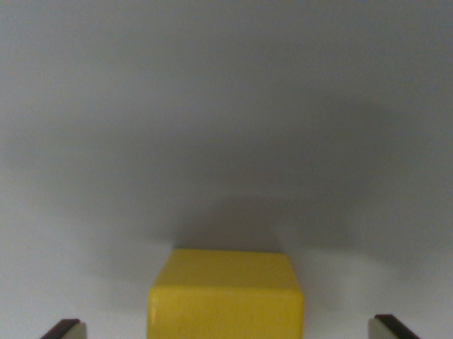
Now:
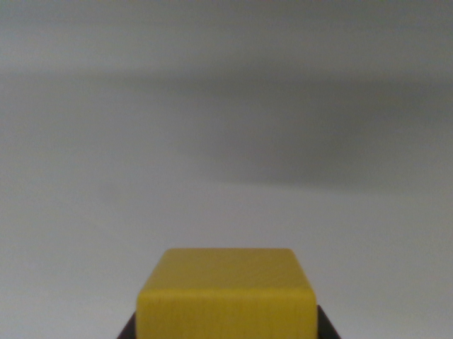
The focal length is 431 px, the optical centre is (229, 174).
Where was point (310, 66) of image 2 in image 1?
out of view
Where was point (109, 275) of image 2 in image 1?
[23, 284]
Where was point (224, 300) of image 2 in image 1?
moved
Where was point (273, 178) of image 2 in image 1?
[279, 130]
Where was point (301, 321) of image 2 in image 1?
moved
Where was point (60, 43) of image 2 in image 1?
out of view
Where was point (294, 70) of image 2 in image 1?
out of view
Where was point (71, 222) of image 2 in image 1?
out of view
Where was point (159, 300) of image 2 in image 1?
moved
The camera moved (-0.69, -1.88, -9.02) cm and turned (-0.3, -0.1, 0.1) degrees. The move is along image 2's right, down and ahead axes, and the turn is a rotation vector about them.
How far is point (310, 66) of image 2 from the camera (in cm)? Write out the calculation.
In image 1: out of view, so can't triangulate
Depth ≈ 23.8 cm
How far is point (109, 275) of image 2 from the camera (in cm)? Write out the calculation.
In image 1: (23, 284)
Lens distortion: small
Corrected for the turn = (23, 284) rotated by (0.3, 0.1, -0.1) degrees = (24, 282)
Disparity in x = 24 − 109 = -85 px
Pixels from centre = 24 − 229 = -205 px
Depth = (focal length × move right − pixels from centre × move ahead) / disparity = (431 × (-0.69) − (-205) × (-9.02)) / (-85) = (-297.39 − 1849.1) / (-85) = -2146.49 / (-85) = 25.3 cm
